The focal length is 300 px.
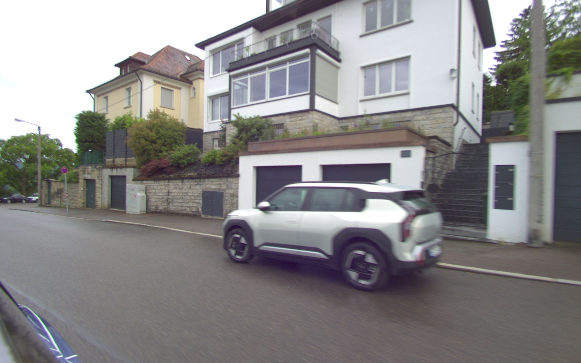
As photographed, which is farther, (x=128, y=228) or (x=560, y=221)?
(x=128, y=228)

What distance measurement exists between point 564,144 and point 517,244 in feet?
7.76

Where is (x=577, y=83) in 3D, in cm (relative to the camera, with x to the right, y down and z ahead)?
(811, -262, 840)

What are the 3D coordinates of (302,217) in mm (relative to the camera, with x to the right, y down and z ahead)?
(270, 588, 4993)

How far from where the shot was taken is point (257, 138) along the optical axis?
1383cm

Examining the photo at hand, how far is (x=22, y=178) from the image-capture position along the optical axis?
2423 inches

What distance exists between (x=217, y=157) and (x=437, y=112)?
1006 cm

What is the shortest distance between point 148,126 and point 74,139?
11.3m

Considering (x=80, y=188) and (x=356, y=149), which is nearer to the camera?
(x=356, y=149)

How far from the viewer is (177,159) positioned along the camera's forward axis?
1584 cm

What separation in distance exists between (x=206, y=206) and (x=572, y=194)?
483 inches

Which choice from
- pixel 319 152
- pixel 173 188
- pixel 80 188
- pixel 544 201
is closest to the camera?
pixel 544 201

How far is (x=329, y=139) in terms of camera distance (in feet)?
33.6

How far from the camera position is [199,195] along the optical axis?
1417cm

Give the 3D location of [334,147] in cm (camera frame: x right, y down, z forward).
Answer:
(156, -103, 977)

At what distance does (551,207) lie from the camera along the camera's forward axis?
653 cm

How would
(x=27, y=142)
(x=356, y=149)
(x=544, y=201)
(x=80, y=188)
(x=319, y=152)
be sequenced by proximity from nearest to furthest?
(x=544, y=201), (x=356, y=149), (x=319, y=152), (x=80, y=188), (x=27, y=142)

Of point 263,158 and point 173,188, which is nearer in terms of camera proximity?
point 263,158

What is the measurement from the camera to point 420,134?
979 cm

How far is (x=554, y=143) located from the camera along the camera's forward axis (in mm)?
6526

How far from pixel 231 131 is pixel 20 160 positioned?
208 feet

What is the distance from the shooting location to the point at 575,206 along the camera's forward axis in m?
6.53

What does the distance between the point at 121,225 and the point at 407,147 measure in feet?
38.5
